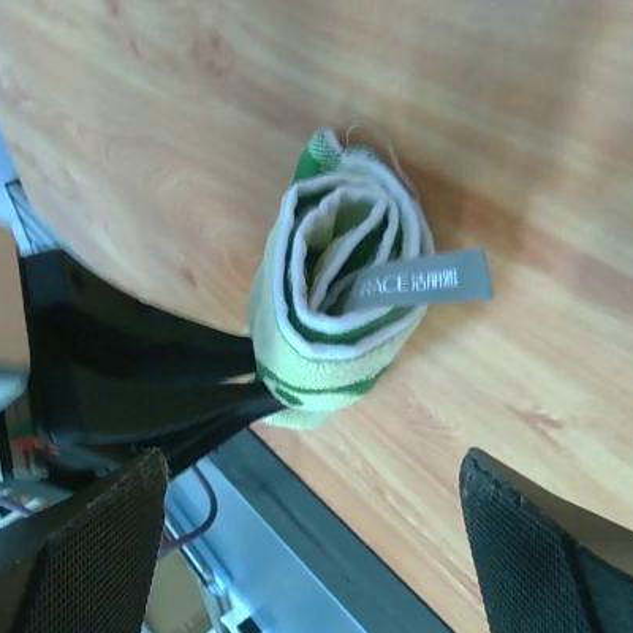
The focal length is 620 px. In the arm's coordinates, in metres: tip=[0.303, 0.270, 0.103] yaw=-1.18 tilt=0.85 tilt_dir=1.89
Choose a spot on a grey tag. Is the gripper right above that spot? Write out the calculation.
Grey tag: pixel (447, 277)
Going straight down, the gripper lands at: (533, 304)
Gap right in the image: about -0.009 m
Gap up in the image: about 0.023 m
Image right, in the arm's axes = (cos(yaw), sin(yaw)) = (cos(-1.18), sin(-1.18)) = (0.381, -0.925)
Image up, in the arm's axes = (-sin(yaw), cos(yaw)) = (0.925, 0.381)
Move = gap right * image right + gap up * image up = -0.009 * (0.381, -0.925) + 0.023 * (0.925, 0.381) = (0.018, 0.017) m
Goal = tip + move = (0.303, 0.270) + (0.018, 0.017) = (0.321, 0.287) m
Distance to move = sqrt(0.018^2 + 0.017^2) = 0.025 m
Lined up (within 0.02 m)? 0.025 >= 0.02, so no
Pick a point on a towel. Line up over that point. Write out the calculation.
Towel: pixel (348, 217)
Going straight down, the gripper lands at: (533, 304)
Gap right in the image: about -0.055 m
Gap up in the image: about 0.017 m
Image right, in the arm's axes = (cos(yaw), sin(yaw)) = (cos(-1.18), sin(-1.18)) = (0.381, -0.925)
Image up, in the arm's axes = (-sin(yaw), cos(yaw)) = (0.925, 0.381)
Move = gap right * image right + gap up * image up = -0.055 * (0.381, -0.925) + 0.017 * (0.925, 0.381) = (-0.005, 0.057) m
Goal = tip + move = (0.303, 0.270) + (-0.005, 0.057) = (0.298, 0.327) m
Distance to move = sqrt((-0.005)^2 + 0.057^2) = 0.057 m
Lined up to begin with (within 0.02 m)? 0.057 >= 0.02, so no
